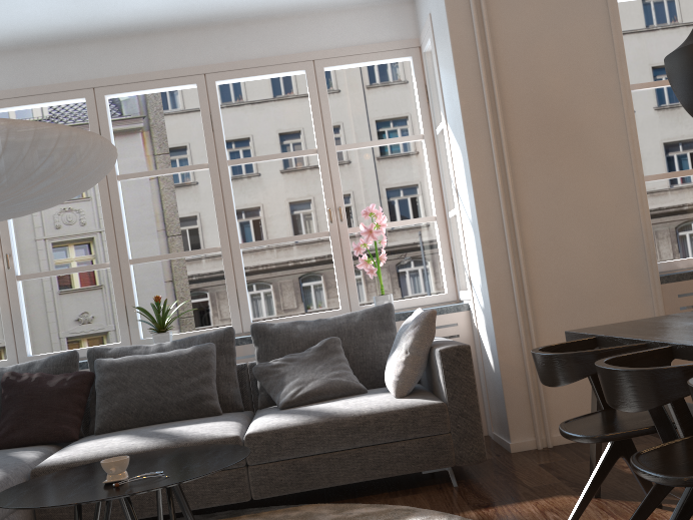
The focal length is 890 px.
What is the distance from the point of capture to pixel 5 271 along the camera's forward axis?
556 cm

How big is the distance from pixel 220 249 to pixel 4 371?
1446 millimetres

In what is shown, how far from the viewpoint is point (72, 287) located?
60906 mm

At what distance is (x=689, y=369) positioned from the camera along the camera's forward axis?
207 cm

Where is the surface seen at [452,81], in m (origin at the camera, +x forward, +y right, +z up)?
(4.87, 0.58, 0.98)

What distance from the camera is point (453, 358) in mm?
4105

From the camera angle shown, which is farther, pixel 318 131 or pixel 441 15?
pixel 318 131

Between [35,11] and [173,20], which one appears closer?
[35,11]

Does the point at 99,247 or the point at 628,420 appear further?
the point at 99,247

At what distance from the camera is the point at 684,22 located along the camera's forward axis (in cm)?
4974

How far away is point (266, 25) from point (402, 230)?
53178 millimetres

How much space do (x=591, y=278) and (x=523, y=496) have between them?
1473 mm

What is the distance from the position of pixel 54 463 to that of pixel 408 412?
1616mm

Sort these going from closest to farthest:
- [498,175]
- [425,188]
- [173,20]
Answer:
[498,175] < [173,20] < [425,188]

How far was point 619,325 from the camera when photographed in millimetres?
3496

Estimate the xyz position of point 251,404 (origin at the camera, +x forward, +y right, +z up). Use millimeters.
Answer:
(5015, -533, -816)

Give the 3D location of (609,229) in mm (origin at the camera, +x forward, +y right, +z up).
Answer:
(4745, 1425, 163)

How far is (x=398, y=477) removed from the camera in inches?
177

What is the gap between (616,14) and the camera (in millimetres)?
4790

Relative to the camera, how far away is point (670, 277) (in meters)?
4.74

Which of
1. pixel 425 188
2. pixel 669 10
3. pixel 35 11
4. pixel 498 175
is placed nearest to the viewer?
pixel 498 175

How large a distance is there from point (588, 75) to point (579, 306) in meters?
1.25

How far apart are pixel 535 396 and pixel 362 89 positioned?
56.2 m
